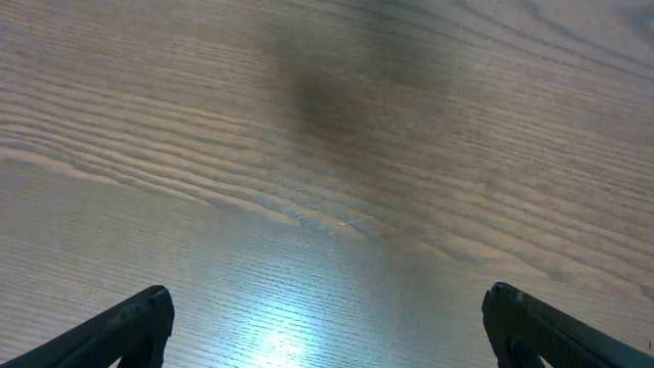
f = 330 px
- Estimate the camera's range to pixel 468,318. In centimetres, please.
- The depth is 28.1 cm.
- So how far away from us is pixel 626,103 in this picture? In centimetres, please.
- Looks like 29.7 cm.
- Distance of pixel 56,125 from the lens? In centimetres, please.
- 29.0 cm or so.
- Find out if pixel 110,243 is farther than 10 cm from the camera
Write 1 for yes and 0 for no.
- 1
